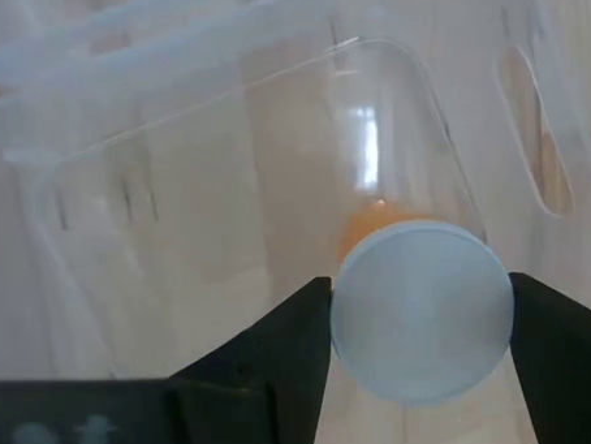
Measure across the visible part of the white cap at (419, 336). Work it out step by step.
Actual span ≈ 4.4 cm
Opposite edges: (414, 402), (430, 222)
Span in pixels = √((430 − 414)² + (402 − 222)²) = 181 px
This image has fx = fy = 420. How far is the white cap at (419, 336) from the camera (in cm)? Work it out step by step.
Depth = focal length × actual span ÷ span in pixels = 420 × 4.4 ÷ 181 = 10.2 cm
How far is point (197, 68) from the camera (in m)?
0.18
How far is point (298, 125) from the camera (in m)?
0.18
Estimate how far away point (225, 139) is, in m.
0.18
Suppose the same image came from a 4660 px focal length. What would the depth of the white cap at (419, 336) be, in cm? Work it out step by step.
Depth = focal length × actual span ÷ span in pixels = 4660 × 4.4 ÷ 181 = 113.3 cm
